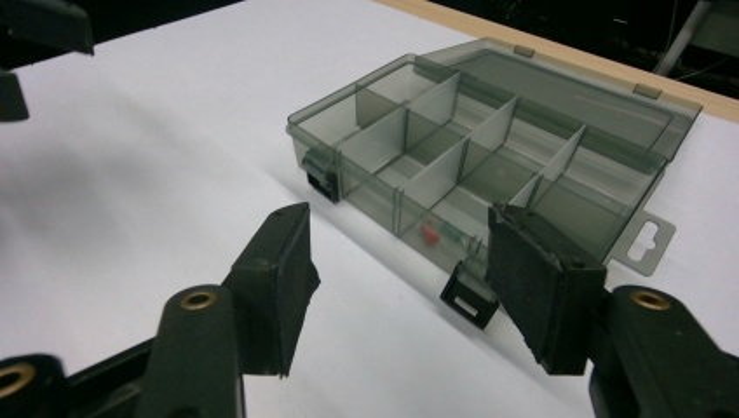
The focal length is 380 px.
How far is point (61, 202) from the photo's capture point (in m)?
0.254

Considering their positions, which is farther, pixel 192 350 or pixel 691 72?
pixel 691 72

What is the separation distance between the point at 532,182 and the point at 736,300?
127 millimetres

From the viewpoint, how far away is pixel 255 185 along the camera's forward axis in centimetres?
26.4

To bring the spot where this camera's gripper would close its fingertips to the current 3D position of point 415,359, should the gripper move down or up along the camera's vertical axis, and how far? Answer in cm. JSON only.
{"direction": "down", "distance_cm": 6.7}

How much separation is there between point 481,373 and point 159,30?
48.6 centimetres

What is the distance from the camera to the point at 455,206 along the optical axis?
24.8cm

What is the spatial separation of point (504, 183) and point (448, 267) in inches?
2.57

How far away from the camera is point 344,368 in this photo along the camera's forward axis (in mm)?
180

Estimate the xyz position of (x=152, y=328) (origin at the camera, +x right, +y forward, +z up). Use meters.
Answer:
(-0.112, 0.194, -0.062)

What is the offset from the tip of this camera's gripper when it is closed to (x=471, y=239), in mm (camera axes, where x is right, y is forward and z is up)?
(40, 67, -8)

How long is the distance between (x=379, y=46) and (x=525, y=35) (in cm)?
19.9

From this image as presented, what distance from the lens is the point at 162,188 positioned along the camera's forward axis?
0.262 meters

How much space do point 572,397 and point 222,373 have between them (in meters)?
0.177

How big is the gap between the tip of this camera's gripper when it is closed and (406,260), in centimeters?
11.3

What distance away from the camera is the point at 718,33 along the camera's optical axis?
3.885ft

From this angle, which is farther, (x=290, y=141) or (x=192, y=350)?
(x=290, y=141)

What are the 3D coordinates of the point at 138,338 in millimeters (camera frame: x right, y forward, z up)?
(-117, 190, -66)

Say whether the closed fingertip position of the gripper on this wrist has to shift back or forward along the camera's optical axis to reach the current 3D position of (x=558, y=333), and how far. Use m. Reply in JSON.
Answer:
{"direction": "back", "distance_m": 0.040}

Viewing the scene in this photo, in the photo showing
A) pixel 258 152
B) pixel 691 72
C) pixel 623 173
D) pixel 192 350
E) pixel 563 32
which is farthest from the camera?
pixel 563 32

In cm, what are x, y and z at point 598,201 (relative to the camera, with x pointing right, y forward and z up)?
(15.2, 24.9, 0.5)

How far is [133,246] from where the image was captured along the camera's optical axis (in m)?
0.230

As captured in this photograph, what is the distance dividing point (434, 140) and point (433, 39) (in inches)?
8.73

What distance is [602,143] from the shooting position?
0.779 feet

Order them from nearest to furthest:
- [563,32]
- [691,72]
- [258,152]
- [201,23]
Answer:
[258,152] < [201,23] < [691,72] < [563,32]

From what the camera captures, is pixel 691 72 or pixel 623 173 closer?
pixel 623 173

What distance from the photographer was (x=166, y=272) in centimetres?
21.7
